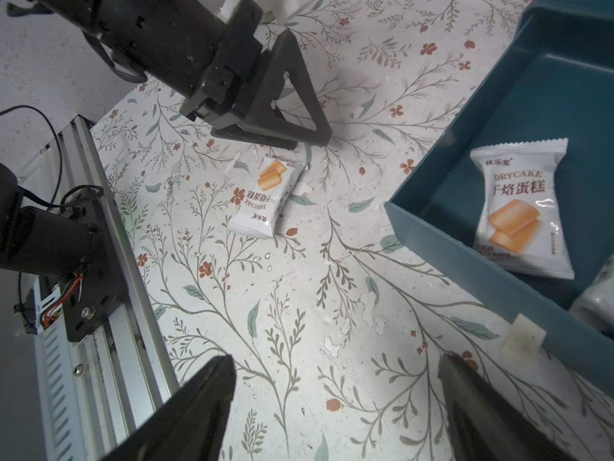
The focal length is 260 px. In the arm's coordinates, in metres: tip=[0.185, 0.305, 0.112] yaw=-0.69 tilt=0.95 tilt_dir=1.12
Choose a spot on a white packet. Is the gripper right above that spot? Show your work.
White packet: at (519, 239)
Going straight down, the gripper lands at: (382, 367)
Gap right in the image ≈ 0.097 m
Gap up in the image ≈ 0.071 m
Image right, in the arm's axes = (cos(yaw), sin(yaw)) = (cos(-0.69), sin(-0.69)) = (0.771, -0.637)
Image up, in the arm's axes = (-sin(yaw), cos(yaw)) = (0.637, 0.771)
Move = gap right × image right + gap up × image up = 0.097 × (0.771, -0.637) + 0.071 × (0.637, 0.771) = (0.120, -0.007) m
Target = tip + move = (0.185, 0.305) + (0.120, -0.007) = (0.305, 0.298) m
Length of the move = √(0.120² + (-0.007)²) = 0.120 m
Lined up (within 0.02 m)? 0.120 ≥ 0.02, so no
